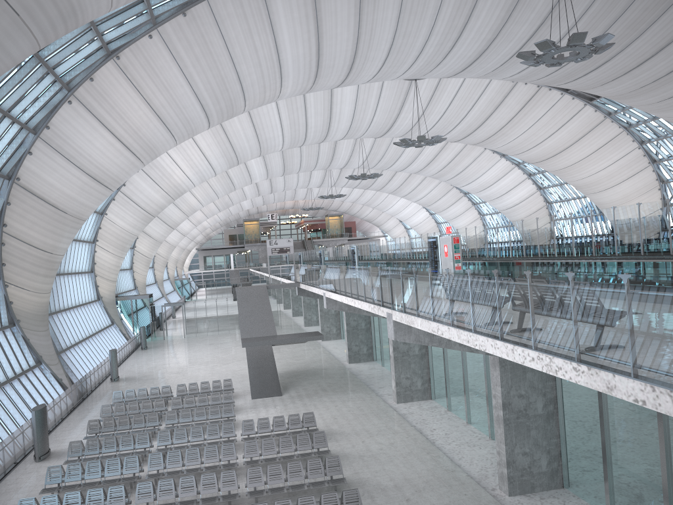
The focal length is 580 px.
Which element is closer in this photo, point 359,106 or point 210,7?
point 210,7

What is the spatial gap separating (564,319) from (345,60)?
84.6 feet

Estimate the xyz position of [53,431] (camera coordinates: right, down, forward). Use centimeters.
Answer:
(-1166, 738, 2402)

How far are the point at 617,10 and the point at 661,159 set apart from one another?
2489 cm

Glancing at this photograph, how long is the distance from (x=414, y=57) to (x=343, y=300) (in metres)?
17.2

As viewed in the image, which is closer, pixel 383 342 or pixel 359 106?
pixel 383 342

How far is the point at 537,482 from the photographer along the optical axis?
15162 mm

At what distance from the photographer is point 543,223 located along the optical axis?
18.9 metres

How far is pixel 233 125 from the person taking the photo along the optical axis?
143 ft

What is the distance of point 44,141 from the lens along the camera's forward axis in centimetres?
2470

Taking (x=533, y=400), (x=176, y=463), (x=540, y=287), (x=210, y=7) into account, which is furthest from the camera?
(x=210, y=7)

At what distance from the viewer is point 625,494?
42.3ft

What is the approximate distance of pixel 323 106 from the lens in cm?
4509

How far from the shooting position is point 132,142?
27991 millimetres

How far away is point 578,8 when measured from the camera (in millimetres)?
29346

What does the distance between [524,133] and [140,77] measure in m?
36.2

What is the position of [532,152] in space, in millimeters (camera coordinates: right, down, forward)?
(18099, -9277, 53950)

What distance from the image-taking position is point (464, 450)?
18612 mm

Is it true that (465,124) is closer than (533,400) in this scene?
No

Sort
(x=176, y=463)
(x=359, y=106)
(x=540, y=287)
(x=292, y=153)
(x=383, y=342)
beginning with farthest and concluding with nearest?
(x=292, y=153) → (x=359, y=106) → (x=383, y=342) → (x=176, y=463) → (x=540, y=287)

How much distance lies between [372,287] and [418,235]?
15.4 metres

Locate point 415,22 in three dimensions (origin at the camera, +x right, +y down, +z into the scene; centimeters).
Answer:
(389, -1128, 2861)

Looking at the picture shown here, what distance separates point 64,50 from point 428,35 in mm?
17381
